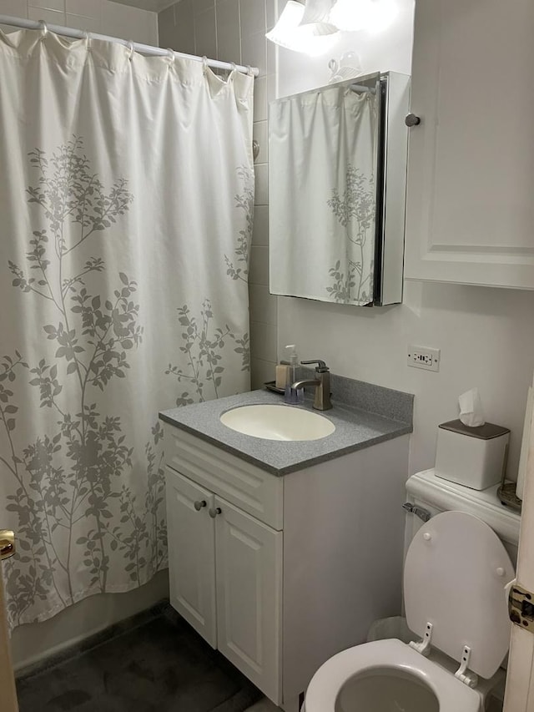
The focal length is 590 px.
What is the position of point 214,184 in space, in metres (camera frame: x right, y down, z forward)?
(-0.19, -0.62, 2.13)

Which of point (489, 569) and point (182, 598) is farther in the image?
point (182, 598)

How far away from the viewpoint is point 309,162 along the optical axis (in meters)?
1.96

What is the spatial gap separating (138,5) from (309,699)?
260 cm

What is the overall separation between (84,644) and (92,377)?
98cm

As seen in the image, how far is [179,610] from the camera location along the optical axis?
2.09 meters

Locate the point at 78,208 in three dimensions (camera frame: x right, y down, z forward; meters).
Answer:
(-0.60, -0.47, 1.89)

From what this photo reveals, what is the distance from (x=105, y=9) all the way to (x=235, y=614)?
2360 mm

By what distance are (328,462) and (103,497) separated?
90 cm

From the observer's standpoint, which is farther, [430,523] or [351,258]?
[351,258]

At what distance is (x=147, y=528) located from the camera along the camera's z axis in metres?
2.19

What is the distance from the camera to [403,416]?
1838 millimetres

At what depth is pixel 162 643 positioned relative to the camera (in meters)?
2.14

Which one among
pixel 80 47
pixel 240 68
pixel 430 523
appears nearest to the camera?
pixel 430 523

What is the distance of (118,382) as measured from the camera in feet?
6.63

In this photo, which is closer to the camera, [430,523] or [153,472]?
[430,523]

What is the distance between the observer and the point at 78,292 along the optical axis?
75.6 inches

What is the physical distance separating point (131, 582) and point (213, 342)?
941 millimetres

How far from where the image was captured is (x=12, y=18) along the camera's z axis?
167cm

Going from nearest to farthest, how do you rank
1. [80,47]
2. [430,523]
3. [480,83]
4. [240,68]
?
[480,83]
[430,523]
[80,47]
[240,68]

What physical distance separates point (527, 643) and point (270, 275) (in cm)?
148

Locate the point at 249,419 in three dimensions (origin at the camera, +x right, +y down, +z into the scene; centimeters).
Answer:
(-6, 22, 203)

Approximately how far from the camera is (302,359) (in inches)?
86.7
